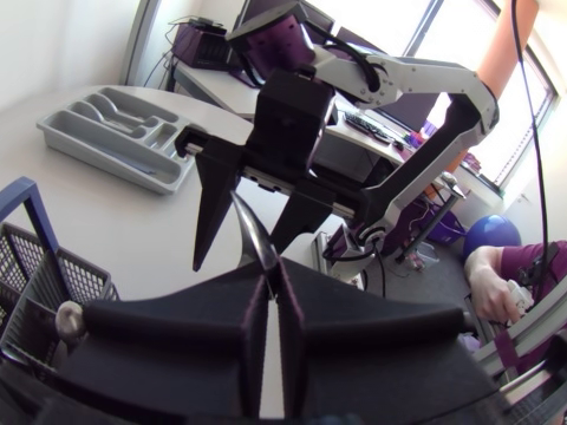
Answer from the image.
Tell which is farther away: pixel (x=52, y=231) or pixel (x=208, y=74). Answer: Pixel (x=208, y=74).
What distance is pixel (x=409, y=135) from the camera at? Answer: About 185.8 cm.
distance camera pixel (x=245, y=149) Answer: About 19.2 cm.
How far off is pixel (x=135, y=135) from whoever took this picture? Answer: About 51.4 cm.
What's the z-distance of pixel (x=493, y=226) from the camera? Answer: About 211.4 cm.
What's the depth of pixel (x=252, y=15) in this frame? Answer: About 93.9 cm.
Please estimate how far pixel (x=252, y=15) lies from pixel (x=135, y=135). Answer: About 83.5 cm.
